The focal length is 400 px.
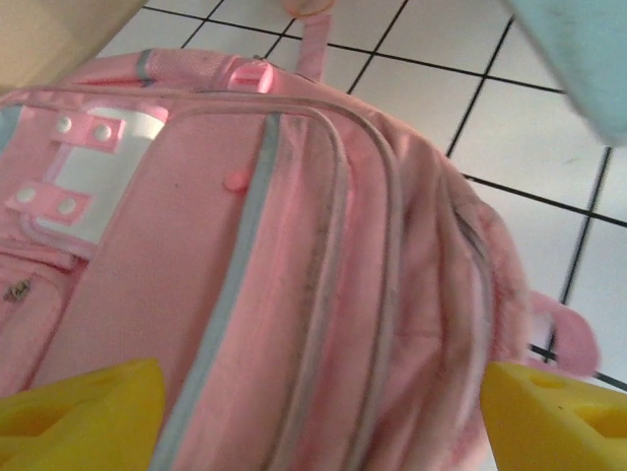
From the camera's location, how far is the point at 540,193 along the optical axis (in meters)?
0.27

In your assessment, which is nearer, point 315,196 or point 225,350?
point 225,350

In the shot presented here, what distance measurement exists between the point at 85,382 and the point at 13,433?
0.01 meters

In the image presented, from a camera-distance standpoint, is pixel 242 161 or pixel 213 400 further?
pixel 242 161

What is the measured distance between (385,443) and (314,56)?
0.33 m

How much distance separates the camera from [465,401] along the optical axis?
16.2cm

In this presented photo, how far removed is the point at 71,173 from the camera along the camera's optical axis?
0.27 metres

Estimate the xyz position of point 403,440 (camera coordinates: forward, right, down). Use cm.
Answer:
(16.5, 3.7, 8.5)

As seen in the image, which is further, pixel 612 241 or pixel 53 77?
pixel 53 77

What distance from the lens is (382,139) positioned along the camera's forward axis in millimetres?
229

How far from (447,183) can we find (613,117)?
10.0cm

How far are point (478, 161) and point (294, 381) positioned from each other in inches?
8.36

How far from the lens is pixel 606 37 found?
116 mm

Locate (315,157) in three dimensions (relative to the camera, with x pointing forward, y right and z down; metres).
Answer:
(0.213, 0.001, -0.041)

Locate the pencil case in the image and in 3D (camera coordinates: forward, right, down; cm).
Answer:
(591, 51), at (11.9, 8.4, -5.5)

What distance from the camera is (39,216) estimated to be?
0.843ft

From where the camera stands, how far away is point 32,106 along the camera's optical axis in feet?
1.03

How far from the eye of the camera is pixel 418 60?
0.35m
